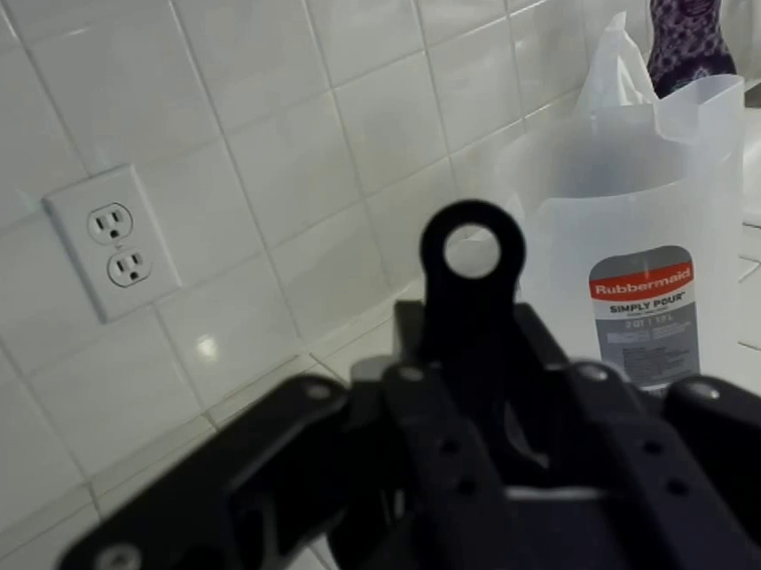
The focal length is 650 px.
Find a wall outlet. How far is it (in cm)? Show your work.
Location: (101, 210)
Edges: (86, 180), (143, 304)
Size in the image = √((143 - 86)² + (304 - 180)²) = 136 px
Physical size ≈ 11.1 cm
Depth = focal length · physical size / size in the image = 650 · 11.1 / 136 = 53.1 cm
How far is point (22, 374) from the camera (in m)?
0.507
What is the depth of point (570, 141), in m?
0.417
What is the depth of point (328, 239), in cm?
63.0
